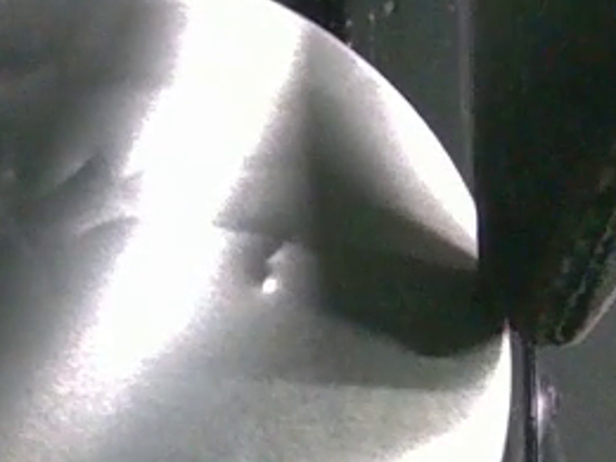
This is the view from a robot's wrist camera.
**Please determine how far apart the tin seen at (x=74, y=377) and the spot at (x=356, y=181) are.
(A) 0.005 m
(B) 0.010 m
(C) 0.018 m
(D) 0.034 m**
(D) 0.034 m

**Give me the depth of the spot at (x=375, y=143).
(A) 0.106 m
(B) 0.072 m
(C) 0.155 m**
(A) 0.106 m

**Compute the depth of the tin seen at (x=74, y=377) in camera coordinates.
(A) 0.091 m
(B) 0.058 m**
(A) 0.091 m

